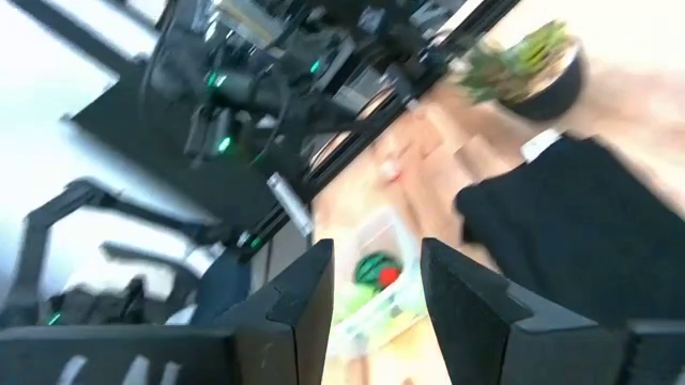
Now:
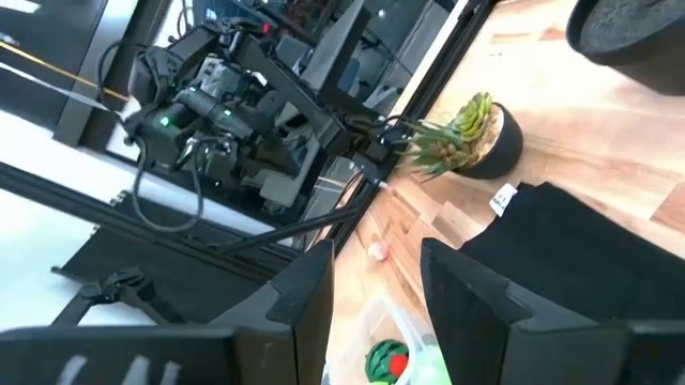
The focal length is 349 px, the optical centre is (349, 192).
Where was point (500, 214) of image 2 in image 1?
[529, 160]
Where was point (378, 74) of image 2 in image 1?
out of view
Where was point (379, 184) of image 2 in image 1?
[407, 104]
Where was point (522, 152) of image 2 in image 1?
[582, 97]
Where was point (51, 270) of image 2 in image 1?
[60, 119]
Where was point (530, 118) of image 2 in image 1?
[601, 63]
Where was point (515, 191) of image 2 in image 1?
[554, 141]
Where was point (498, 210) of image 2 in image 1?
[529, 155]
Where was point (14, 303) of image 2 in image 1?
[27, 141]
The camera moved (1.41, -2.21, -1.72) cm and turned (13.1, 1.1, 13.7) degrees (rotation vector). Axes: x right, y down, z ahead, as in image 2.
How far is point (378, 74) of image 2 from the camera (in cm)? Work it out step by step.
Match in image 1: out of view, so can't triangulate
Depth by eye ≈ 351.6 cm
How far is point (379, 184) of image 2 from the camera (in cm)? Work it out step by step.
Match in image 1: (407, 104)
Lens distortion: small
With the camera's turn undone = (407, 104) rotated by (-13.1, -1.1, -13.7) degrees = (386, 175)
Parallax in y = 175 − 184 = -9 px, too small to triangulate
Depth by eye ≈ 73.0 cm
